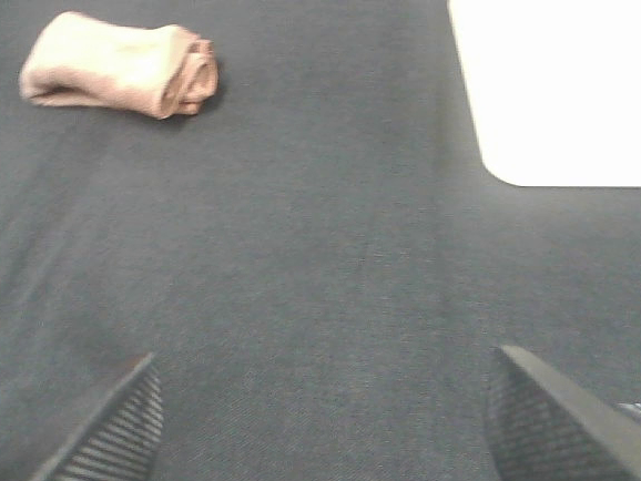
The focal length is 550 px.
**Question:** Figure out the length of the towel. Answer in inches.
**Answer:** 6.7 inches

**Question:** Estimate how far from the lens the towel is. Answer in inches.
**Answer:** 19.0 inches

